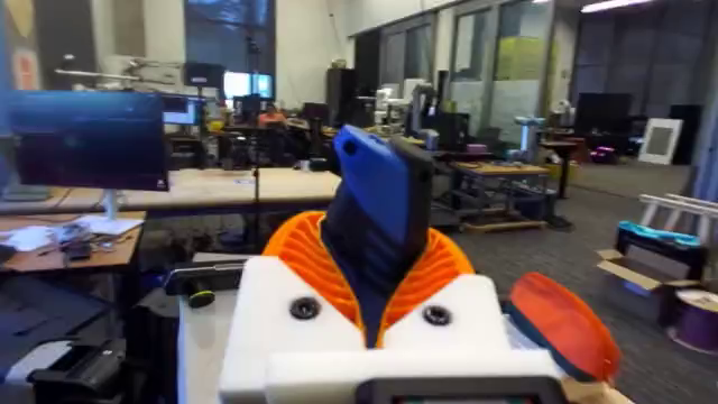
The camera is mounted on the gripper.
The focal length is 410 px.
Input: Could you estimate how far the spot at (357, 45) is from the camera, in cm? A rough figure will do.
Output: ~700 cm
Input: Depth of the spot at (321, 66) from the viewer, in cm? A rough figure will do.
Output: ~679 cm
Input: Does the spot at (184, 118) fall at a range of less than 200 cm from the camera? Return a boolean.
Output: False
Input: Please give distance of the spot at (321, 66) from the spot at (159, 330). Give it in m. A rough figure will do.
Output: ~6.83 m
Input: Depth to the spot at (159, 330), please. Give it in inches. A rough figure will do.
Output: ~14 in
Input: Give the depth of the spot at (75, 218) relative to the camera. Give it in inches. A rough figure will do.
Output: ~74 in
